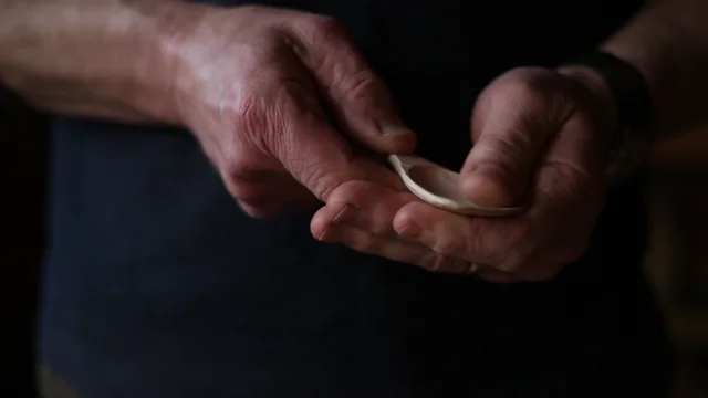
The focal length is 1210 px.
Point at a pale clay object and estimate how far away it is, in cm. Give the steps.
Position in the image: (440, 187)
Edges: (388, 159), (517, 213)
Size in pixels = sqrt((517 - 388)^2 + (213 - 159)^2) = 140 px
Physical size: about 6.0 cm
Depth = focal length * physical size / size in pixels = 1210 * 6.0 / 140 = 51.9 cm
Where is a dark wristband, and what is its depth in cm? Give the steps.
Position in the image: (627, 110)
Edges: (608, 53), (637, 166)
Size in pixels = sqrt((637 - 608)^2 + (166 - 53)^2) = 117 px
Physical size: about 5.7 cm
Depth = focal length * physical size / size in pixels = 1210 * 5.7 / 117 = 58.9 cm
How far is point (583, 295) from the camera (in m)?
0.634
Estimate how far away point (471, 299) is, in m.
0.615
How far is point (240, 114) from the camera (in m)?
0.528
